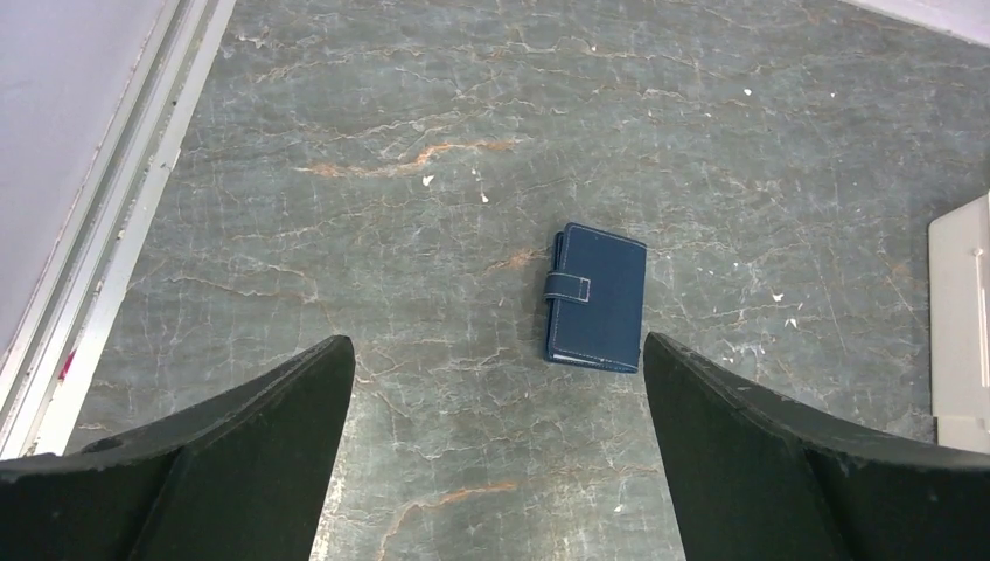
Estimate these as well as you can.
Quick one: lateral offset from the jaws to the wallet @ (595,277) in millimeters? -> 74 mm right
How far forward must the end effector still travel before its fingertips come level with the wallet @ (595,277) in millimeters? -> roughly 167 mm
